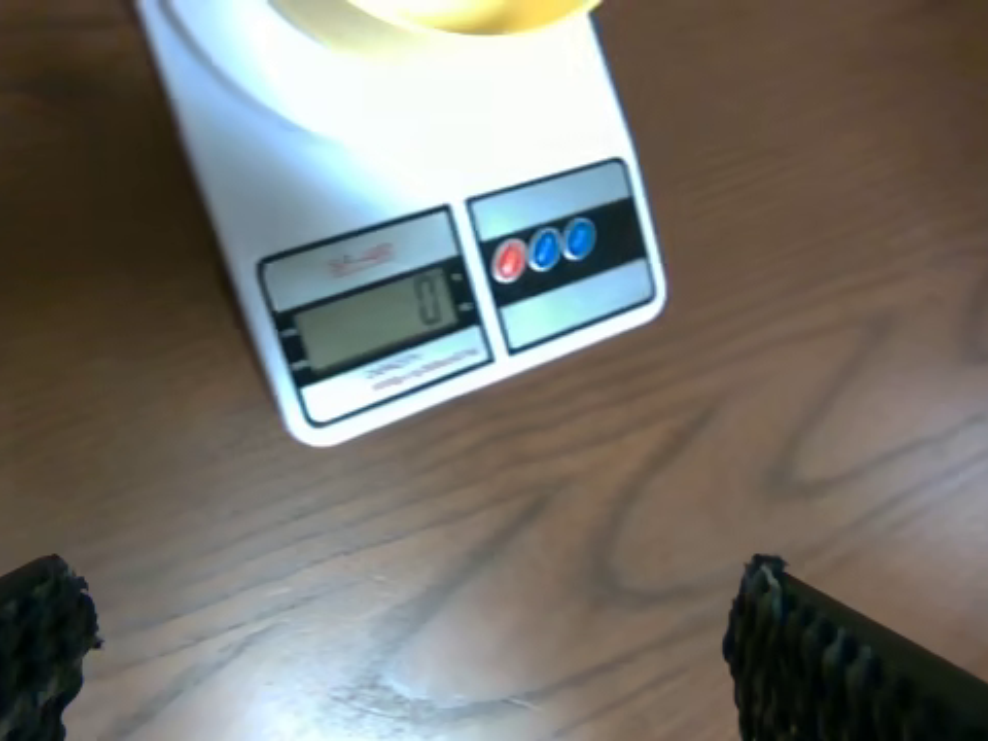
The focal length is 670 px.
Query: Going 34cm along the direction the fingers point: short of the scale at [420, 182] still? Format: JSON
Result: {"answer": false}
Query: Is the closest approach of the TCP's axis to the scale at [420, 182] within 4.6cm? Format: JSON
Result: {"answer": true}
